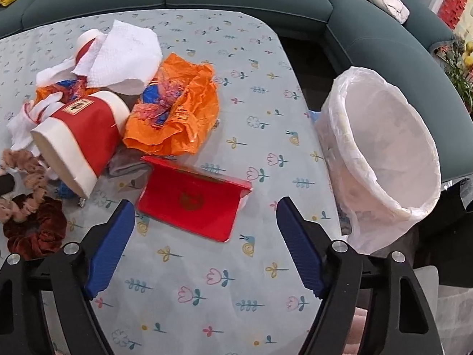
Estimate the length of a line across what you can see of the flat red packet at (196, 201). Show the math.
Actual size ≈ 9.0 cm
Edge pixels: (145, 187), (236, 213)
Apparent size = √((236 - 145)² + (213 - 187)²) = 95 px
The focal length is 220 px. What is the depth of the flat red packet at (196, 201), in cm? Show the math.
Depth = focal length · actual size / apparent size = 220 · 9.0 / 95 = 20.8 cm
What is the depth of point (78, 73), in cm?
21.9
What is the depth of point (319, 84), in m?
0.98
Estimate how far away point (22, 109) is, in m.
0.21
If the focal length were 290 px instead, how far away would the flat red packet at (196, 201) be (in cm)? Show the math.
Depth = focal length · actual size / apparent size = 290 · 9.0 / 95 = 27.5 cm
